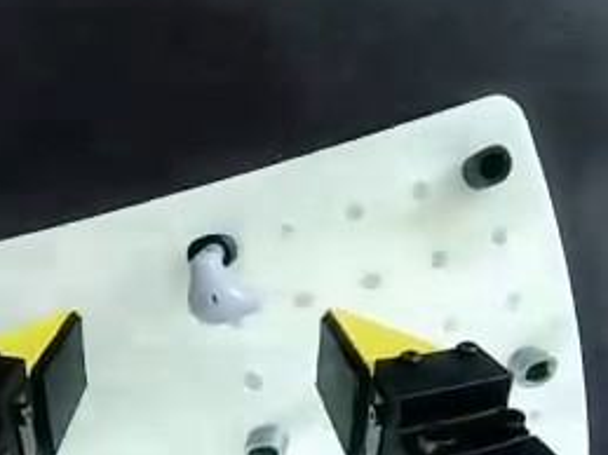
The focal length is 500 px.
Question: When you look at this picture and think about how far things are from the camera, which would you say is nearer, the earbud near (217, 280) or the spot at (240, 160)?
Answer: the earbud near (217, 280)

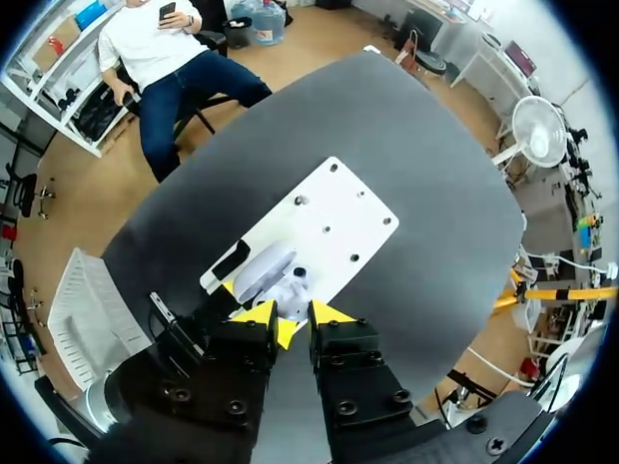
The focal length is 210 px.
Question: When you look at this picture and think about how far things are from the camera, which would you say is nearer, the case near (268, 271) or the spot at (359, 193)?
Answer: the case near (268, 271)

